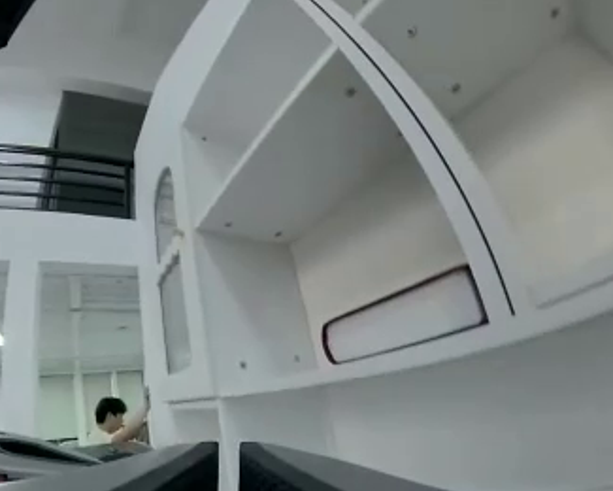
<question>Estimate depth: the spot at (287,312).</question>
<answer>23.3 inches.</answer>
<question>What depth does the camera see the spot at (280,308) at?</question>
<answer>22.9 inches.</answer>
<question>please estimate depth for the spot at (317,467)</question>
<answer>2.9 inches.</answer>
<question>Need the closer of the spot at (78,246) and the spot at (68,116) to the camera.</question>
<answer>The spot at (78,246).</answer>
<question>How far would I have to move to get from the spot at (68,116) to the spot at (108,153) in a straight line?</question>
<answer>30.8 inches.</answer>
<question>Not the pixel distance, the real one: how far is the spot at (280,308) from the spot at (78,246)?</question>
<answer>79.4 inches.</answer>
